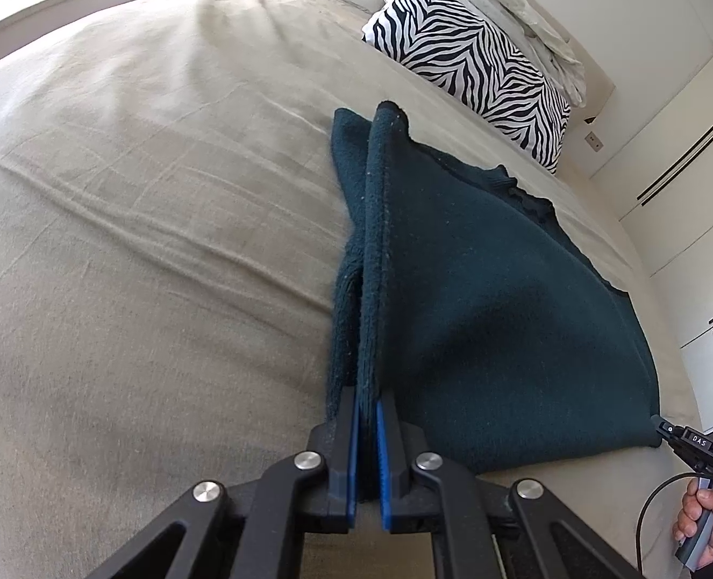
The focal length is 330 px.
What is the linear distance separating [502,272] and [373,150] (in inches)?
4.66

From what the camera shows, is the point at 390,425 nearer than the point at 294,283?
Yes

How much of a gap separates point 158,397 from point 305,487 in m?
0.056

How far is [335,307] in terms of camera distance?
0.466ft

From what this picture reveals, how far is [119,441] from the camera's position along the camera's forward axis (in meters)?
0.073

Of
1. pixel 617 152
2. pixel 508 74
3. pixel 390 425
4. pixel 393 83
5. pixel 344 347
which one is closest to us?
pixel 390 425

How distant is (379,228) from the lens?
6.11 inches

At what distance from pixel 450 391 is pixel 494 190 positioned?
26.1 centimetres

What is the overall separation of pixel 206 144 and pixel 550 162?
85.9 centimetres

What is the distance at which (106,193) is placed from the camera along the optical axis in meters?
0.107

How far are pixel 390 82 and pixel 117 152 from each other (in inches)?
15.98

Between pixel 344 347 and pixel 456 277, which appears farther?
pixel 456 277

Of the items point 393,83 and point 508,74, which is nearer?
point 393,83

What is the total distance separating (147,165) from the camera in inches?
4.93

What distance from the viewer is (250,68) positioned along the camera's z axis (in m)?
0.232

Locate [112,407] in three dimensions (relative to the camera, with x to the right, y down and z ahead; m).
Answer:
(-0.076, 0.035, 0.077)

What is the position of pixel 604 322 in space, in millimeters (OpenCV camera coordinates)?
(278, 32, 294)

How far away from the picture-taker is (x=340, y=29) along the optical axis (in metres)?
0.546

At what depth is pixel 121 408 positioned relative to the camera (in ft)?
0.258

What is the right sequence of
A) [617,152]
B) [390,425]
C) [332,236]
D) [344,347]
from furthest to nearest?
1. [617,152]
2. [332,236]
3. [344,347]
4. [390,425]

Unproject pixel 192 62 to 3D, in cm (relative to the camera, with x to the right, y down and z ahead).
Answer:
(-13.2, -18.7, 19.6)

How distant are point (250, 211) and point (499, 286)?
15.5cm

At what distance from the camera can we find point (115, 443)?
2.83 inches
